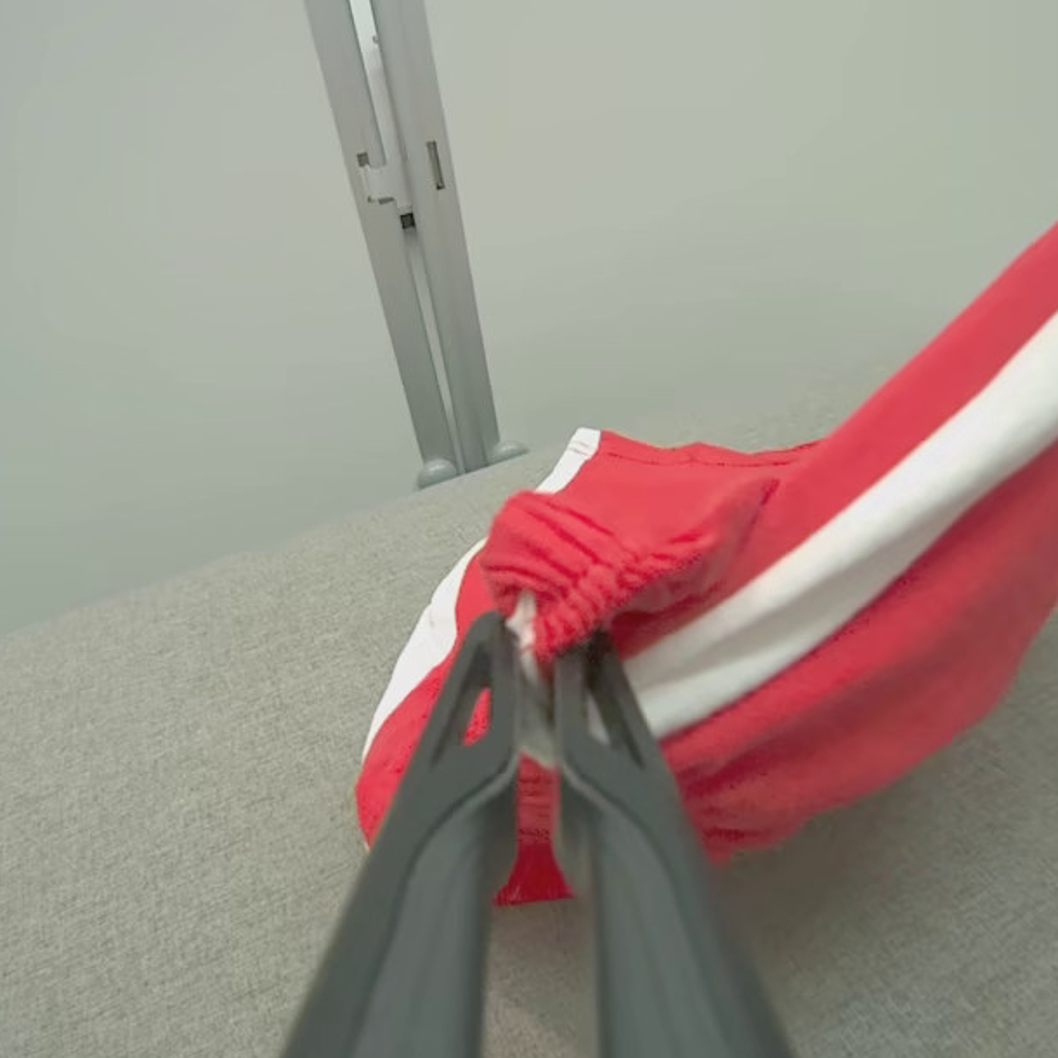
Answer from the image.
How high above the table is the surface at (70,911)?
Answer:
0.0 inches.
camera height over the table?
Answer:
8.7 inches.
